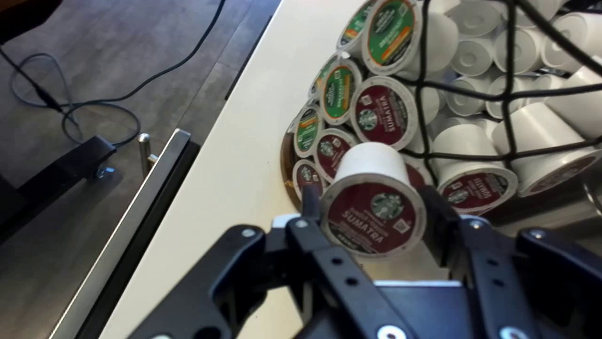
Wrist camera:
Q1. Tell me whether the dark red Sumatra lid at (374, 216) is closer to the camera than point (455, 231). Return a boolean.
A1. False

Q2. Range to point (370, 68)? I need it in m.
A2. 0.226

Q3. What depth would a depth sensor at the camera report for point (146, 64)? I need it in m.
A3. 1.340

